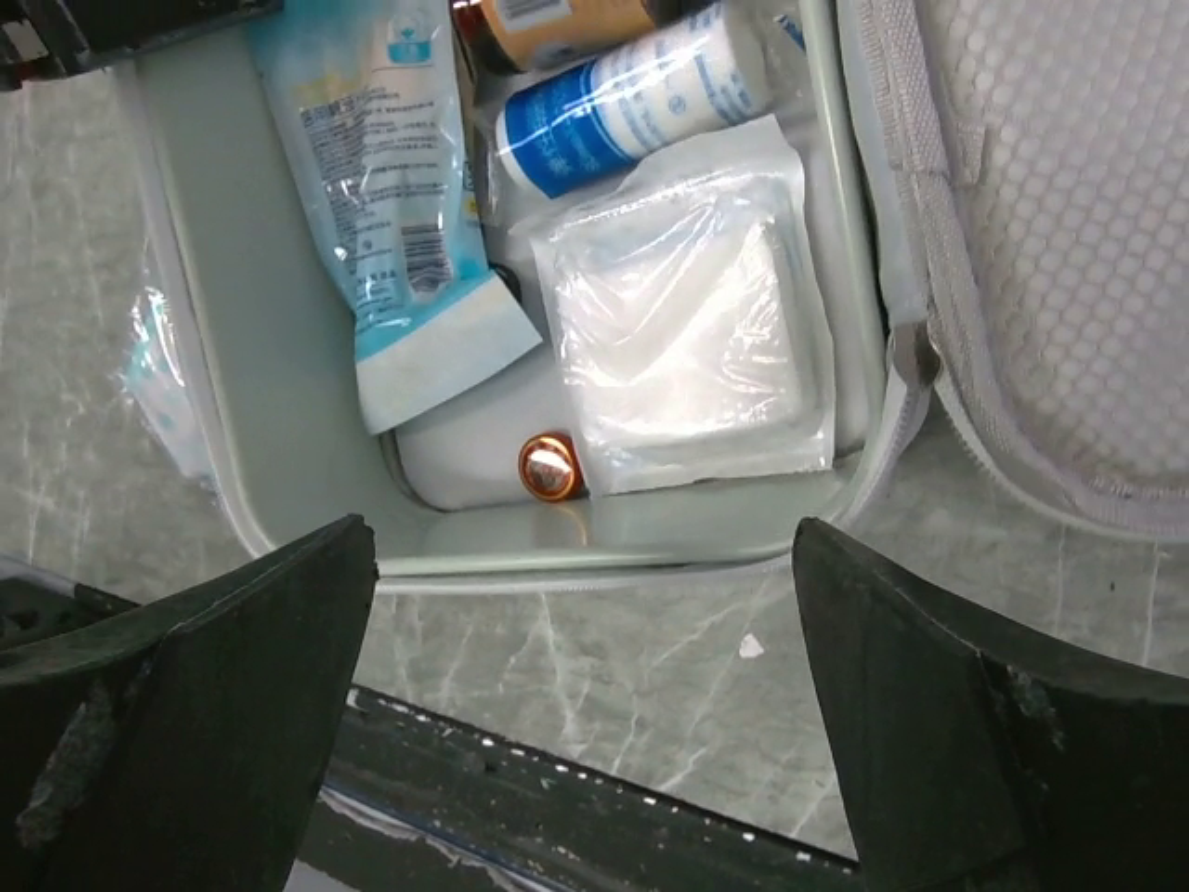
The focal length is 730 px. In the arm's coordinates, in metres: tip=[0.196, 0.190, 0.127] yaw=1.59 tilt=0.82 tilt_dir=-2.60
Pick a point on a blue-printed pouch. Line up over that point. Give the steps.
Blue-printed pouch: pixel (402, 207)
Spot straight below the gripper: (737, 452)
Gap right in the image ≈ -0.119 m
Gap up in the image ≈ 0.080 m
Image right, in the arm's axes = (cos(yaw), sin(yaw)) = (cos(1.59), sin(1.59)) = (-0.019, 1.000)
Image up, in the arm's axes = (-sin(yaw), cos(yaw)) = (-1.000, -0.019)
Move = gap right × image right + gap up × image up = -0.119 × (-0.019, 1.000) + 0.080 × (-1.000, -0.019) = (-0.078, -0.121) m
New position = tip + move = (0.196, 0.190) + (-0.078, -0.121) = (0.118, 0.069) m
Length of the move = √((-0.078)² + (-0.121)²) = 0.144 m
Lined up already (within 0.02 m)? 0.144 ≥ 0.02, so no
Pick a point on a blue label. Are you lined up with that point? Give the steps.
Blue label: pixel (571, 129)
Spot straight below the gripper: (737, 452)
Gap right in the image ≈ -0.048 m
Gap up in the image ≈ 0.098 m
Image right, in the arm's axes = (cos(yaw), sin(yaw)) = (cos(1.59), sin(1.59)) = (-0.019, 1.000)
Image up, in the arm's axes = (-sin(yaw), cos(yaw)) = (-1.000, -0.019)
Move = gap right × image right + gap up × image up = -0.048 × (-0.019, 1.000) + 0.098 × (-1.000, -0.019) = (-0.097, -0.050) m
New position = tip + move = (0.196, 0.190) + (-0.097, -0.050) = (0.099, 0.140) m
Length of the move = √((-0.097)² + (-0.050)²) = 0.109 m
Lined up (within 0.02 m)? 0.109 ≥ 0.02, so no
